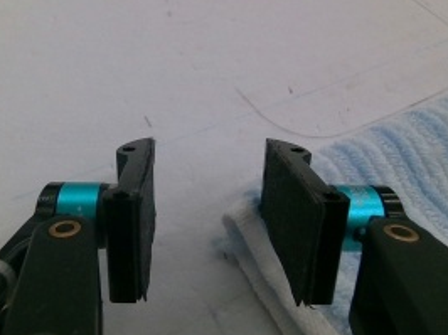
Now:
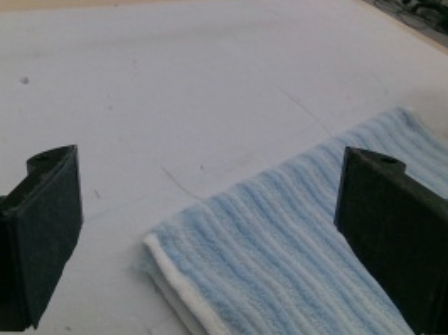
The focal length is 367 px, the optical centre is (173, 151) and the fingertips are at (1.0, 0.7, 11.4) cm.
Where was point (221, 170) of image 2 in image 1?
[318, 95]
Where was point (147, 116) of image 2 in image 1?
[216, 25]
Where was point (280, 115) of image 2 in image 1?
[401, 24]
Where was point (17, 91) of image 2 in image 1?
out of view
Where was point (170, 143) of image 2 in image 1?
[247, 59]
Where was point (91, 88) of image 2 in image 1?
out of view
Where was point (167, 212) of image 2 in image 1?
[242, 150]
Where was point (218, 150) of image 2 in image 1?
[312, 69]
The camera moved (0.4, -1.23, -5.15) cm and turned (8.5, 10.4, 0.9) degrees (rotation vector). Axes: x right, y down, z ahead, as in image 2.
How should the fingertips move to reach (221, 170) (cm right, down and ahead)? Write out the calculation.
Match in image 1: (318, 95)
Lens distortion: small
Without the rotation = (318, 95) rotated by (-8.5, -10.4, -0.9) degrees = (244, 150)
Shift in x = 244 - 221 = 23 px
Pixels from centre = 244 - 173 = 71 px
Depth = (focal length * move right - pixels from centre * move ahead) / shift = (367 * 0.4 - 71 * (-5.15)) / 23 = (146.8 - (-365.65)) / 23 = 512.45 / 23 = 22.3 cm
Right of the camera = (x - centre x) * depth / focal length = (221 - 173) * 22.3 / 367 = 2.9 cm
Down from the camera = (y - centre y) * depth / focal length = (170 - 151) * 22.3 / 367 = 1.2 cm
From the fingertips = (right, down, depth) - fingertips = (2.9, 1.2, 22.3) - (1.0, 0.7, 11.4) = (1.9, 0.5, 10.9) cm
Would closing now pinch that exact spot? no
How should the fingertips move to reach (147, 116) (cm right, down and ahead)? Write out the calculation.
Match in image 1: (216, 25)
Lens distortion: small
Without the rotation = (216, 25) rotated by (-8.5, -10.4, -0.9) degrees = (147, 84)
Shift in y = 84 - 116 = -32 px
Pixels from centre = 84 - 151 = -67 px
Depth = (focal length * move down - pixels from centre * move ahead) / shift = (367 * (-1.23) - (-67) * (-5.15)) / (-32) = (-451.41 - 345.05) / (-32) = -796.46 / (-32) = 24.9 cm
Right of the camera = (x - centre x) * depth / focal length = (147 - 173) * 24.9 / 367 = -1.8 cm
Down from the camera = (y - centre y) * depth / focal length = (116 - 151) * 24.9 / 367 = -2.4 cm
From the fingertips = (right, down, depth) - fingertips = (-1.8, -2.4, 24.9) - (1.0, 0.7, 11.4) = (-2.8, -3.1, 13.5) cm
Would closing now pinch that exact spot? no
